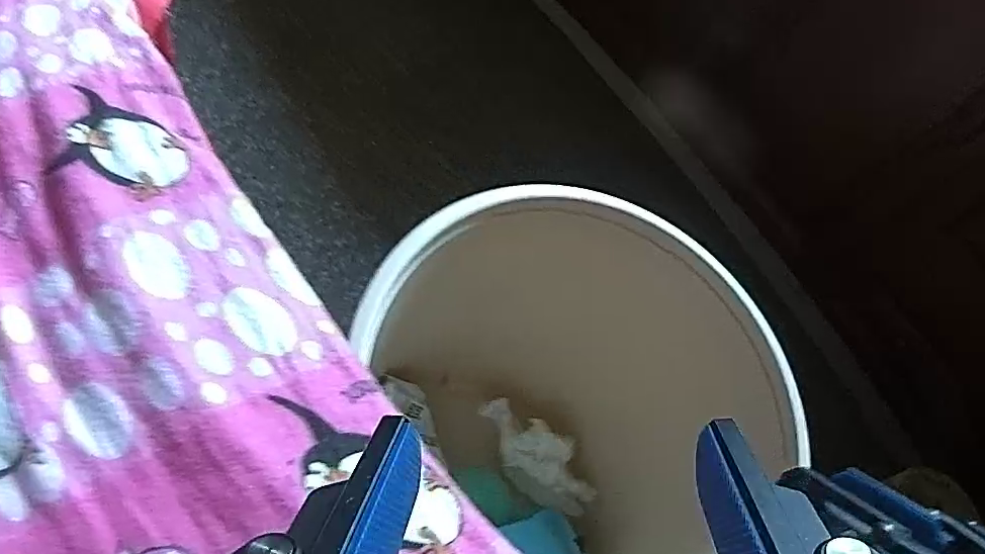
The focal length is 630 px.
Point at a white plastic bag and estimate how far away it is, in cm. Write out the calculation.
Location: (534, 456)
Edges: (514, 485), (553, 430)
Size in the image = √((553 - 514)² + (485 - 430)²) = 67 px
Actual size ≈ 5.5 cm
Distance from the camera = focal length × actual size / size in the image = 630 × 5.5 / 67 = 51.7 cm
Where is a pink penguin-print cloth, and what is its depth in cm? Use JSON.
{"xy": [39, 351], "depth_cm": 13.1}
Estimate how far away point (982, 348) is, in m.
0.835
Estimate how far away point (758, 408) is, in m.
0.378
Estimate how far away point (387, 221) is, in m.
0.837
